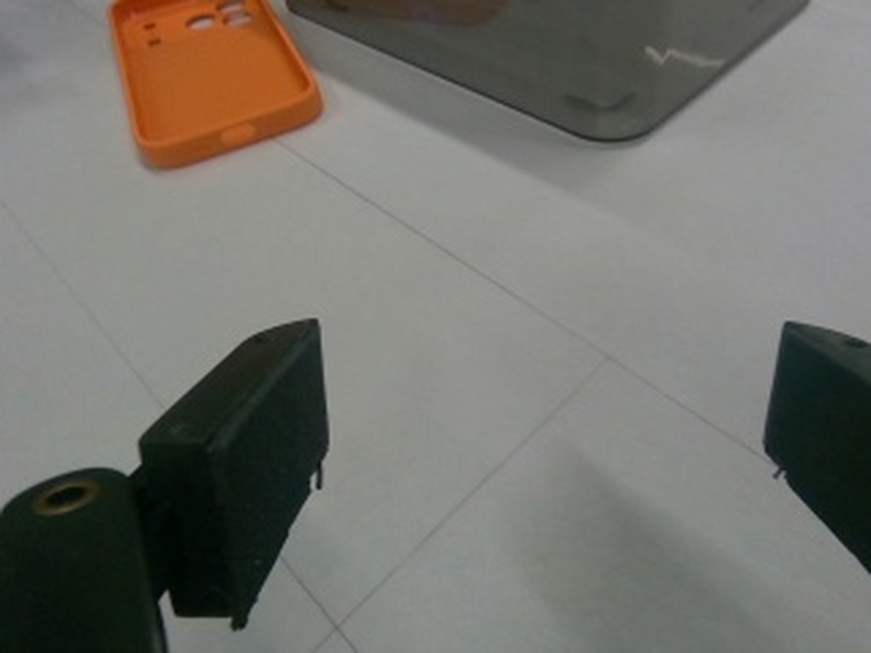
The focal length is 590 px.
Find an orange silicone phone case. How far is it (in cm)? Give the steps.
Position in the image: (221, 91)
Opposite edges: (126, 88), (294, 51)
Size in pixels = √((294 − 126)² + (88 − 51)²) = 172 px
Actual size ≈ 7.8 cm
Depth = focal length × actual size ÷ size in pixels = 590 × 7.8 ÷ 172 = 26.8 cm
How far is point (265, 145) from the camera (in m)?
0.240
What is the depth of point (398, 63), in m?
0.271
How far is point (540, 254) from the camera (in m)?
0.190
